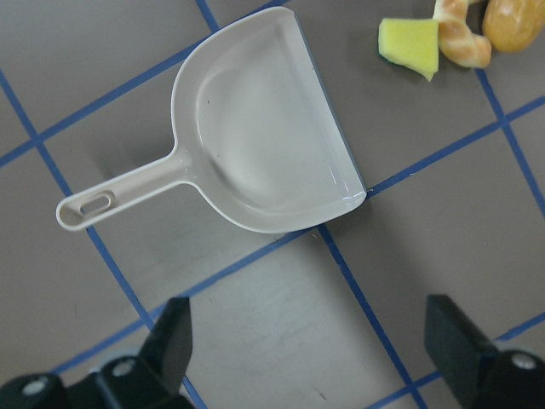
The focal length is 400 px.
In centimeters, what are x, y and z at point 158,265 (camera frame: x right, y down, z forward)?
(-14.3, 7.3, 47.2)

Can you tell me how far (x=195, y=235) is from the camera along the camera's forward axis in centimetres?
46.7

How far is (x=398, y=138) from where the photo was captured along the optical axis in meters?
0.45

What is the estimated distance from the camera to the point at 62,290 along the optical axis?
476mm

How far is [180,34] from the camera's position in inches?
17.24

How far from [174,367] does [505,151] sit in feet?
1.50

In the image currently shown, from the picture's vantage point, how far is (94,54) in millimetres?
440

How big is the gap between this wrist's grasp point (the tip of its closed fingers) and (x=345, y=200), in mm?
308

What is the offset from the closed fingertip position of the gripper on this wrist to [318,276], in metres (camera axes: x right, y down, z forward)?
(0.034, 0.048, 0.314)

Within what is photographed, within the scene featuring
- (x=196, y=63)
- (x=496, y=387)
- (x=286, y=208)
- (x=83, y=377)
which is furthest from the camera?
(x=83, y=377)

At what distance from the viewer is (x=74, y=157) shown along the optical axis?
17.91 inches

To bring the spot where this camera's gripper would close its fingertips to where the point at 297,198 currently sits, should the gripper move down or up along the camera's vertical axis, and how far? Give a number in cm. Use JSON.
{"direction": "up", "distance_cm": 4.5}

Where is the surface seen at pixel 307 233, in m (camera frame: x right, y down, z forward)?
(0.033, 0.034, 0.467)

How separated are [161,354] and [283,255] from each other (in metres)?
0.36

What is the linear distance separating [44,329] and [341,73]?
464mm

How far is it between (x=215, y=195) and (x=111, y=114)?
0.501 ft

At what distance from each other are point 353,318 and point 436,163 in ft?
0.68

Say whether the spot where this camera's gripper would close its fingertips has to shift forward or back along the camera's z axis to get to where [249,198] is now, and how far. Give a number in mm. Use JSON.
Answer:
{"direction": "forward", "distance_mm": 296}

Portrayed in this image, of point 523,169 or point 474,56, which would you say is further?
point 523,169

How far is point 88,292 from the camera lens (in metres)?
0.48

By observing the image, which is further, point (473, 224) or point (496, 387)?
point (473, 224)

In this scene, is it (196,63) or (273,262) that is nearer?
(196,63)

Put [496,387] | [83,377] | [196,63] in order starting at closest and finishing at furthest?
[496,387] < [196,63] < [83,377]

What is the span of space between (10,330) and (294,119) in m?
0.43

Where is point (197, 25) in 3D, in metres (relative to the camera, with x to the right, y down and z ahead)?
(-0.089, -0.195, 0.437)

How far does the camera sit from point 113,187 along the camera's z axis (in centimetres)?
38.5

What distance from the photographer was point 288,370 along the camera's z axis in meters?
0.49
